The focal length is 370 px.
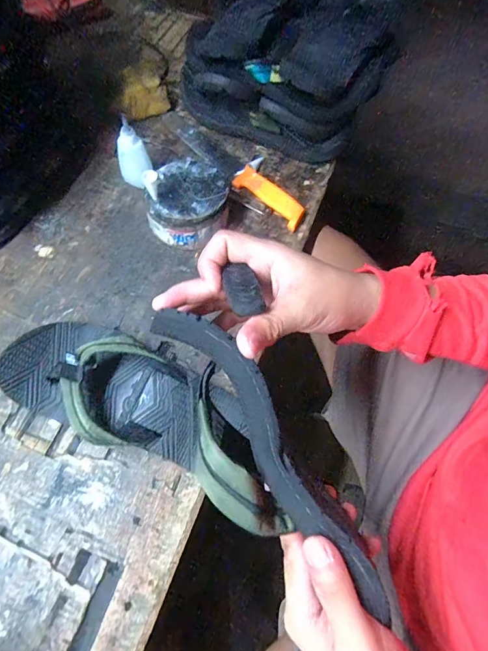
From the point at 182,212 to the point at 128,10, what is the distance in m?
0.529

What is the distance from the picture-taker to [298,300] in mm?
251

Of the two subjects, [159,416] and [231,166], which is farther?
[231,166]

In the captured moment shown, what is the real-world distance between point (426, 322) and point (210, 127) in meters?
0.435

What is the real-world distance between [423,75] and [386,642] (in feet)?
1.676

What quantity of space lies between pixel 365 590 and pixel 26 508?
12.30 inches

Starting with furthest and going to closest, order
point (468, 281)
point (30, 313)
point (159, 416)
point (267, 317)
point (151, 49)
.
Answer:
point (151, 49), point (30, 313), point (159, 416), point (468, 281), point (267, 317)

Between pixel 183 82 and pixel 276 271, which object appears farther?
pixel 183 82

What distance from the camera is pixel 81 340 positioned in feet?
1.299

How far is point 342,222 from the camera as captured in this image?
1.945ft

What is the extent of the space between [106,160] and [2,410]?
1.184 feet

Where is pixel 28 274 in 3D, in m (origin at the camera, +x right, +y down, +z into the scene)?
(-0.270, -0.067, 0.451)

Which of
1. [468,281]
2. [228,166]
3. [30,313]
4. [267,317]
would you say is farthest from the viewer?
[228,166]

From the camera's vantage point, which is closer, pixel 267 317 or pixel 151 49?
pixel 267 317

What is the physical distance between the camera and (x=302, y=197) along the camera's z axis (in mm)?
514

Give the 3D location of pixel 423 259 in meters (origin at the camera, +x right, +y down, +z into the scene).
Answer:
(0.155, -0.058, 0.316)

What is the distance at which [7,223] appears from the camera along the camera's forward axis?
1.527ft

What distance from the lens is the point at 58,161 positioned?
0.500m

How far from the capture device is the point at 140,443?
35.1 cm

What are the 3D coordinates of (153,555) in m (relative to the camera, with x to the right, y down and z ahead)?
(-0.085, 0.214, 0.350)

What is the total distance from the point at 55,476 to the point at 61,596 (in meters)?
0.101

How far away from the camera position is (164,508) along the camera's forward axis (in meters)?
0.367

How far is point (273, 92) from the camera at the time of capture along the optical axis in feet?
1.546
